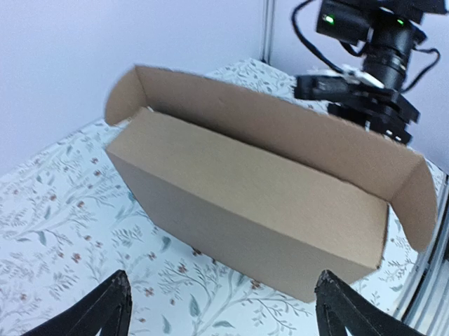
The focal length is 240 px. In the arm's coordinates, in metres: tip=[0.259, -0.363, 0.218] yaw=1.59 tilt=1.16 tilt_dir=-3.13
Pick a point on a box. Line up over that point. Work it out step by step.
Box: at (279, 188)
Spot straight below the gripper: (220, 322)
Error right in the picture: about 0.044 m
Error up in the picture: about 0.081 m
Picture right, in the arm's axes = (cos(yaw), sin(yaw)) = (cos(1.59), sin(1.59)) = (-0.019, 1.000)
Picture up, in the arm's axes = (-sin(yaw), cos(yaw)) = (-1.000, -0.019)
Move = error right * picture right + error up * picture up = 0.044 * (-0.019, 1.000) + 0.081 * (-1.000, -0.019) = (-0.082, 0.042) m
Goal = tip + move = (0.259, -0.363) + (-0.082, 0.042) = (0.177, -0.321) m
Length of the move = sqrt((-0.082)^2 + 0.042^2) = 0.092 m
Lined up to begin with (within 0.02 m)? 0.092 >= 0.02, so no
